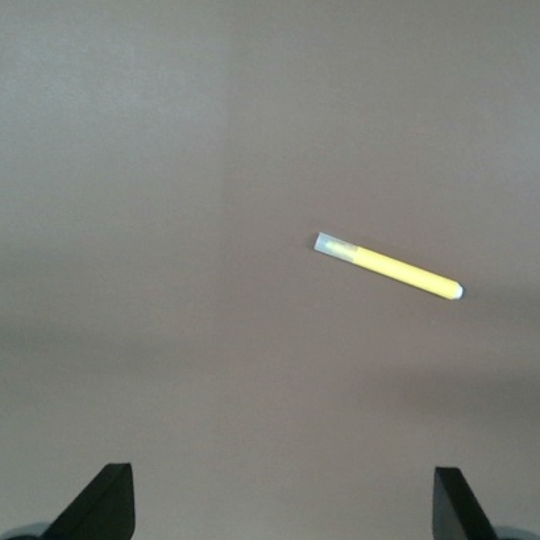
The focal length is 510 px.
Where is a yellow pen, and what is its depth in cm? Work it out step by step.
Position in the image: (365, 258)
Edge pixels: (316, 240), (462, 294)
Apparent span = √((462 − 316)² + (294 − 240)²) = 156 px
Real span ≈ 13.4 cm
Depth = focal length × real span / apparent span = 510 × 13.4 / 156 = 43.8 cm
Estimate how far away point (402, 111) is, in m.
0.411
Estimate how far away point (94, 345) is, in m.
0.470
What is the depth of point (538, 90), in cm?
40.4
